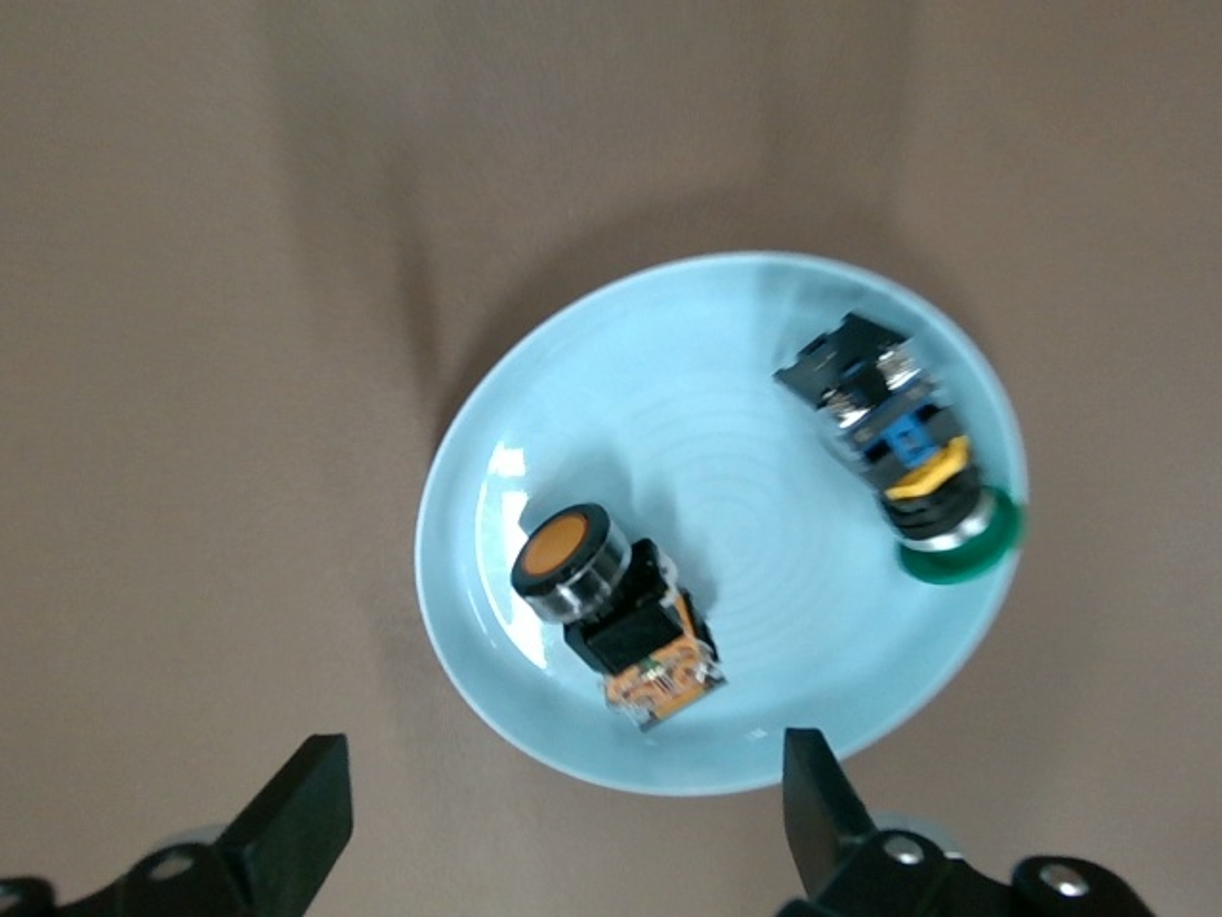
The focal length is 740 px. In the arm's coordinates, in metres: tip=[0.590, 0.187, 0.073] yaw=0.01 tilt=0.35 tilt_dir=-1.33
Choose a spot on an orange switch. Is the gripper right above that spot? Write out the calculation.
Orange switch: pixel (610, 616)
Going straight down, the gripper lands at: (565, 615)
Gap right in the image ≈ 0.013 m
Gap up in the image ≈ -0.005 m
Image right, in the arm's axes = (cos(yaw), sin(yaw)) = (cos(0.01), sin(0.01)) = (1.000, 0.010)
Image up, in the arm's axes = (-sin(yaw), cos(yaw)) = (-0.010, 1.000)
Move = gap right * image right + gap up * image up = 0.013 * (1.000, 0.010) + (-0.005) * (-0.010, 1.000) = (0.013, -0.005) m
New position = tip + move = (0.590, 0.187) + (0.013, -0.005) = (0.603, 0.182) m
Length of the move = sqrt(0.013^2 + (-0.005)^2) = 0.014 m
Lined up (within 0.02 m)? 0.014 < 0.02, so yes
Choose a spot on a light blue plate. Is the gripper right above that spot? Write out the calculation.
Light blue plate: pixel (764, 518)
Going straight down, the gripper lands at: (565, 615)
Gap right in the image ≈ 0.065 m
Gap up in the image ≈ 0.009 m
Image right, in the arm's axes = (cos(yaw), sin(yaw)) = (cos(0.01), sin(0.01)) = (1.000, 0.010)
Image up, in the arm's axes = (-sin(yaw), cos(yaw)) = (-0.010, 1.000)
Move = gap right * image right + gap up * image up = 0.065 * (1.000, 0.010) + 0.009 * (-0.010, 1.000) = (0.065, 0.010) m
New position = tip + move = (0.590, 0.187) + (0.065, 0.010) = (0.655, 0.197) m
Length of the move = sqrt(0.065^2 + 0.010^2) = 0.066 m
Lined up (within 0.02 m)? 0.066 >= 0.02, so no
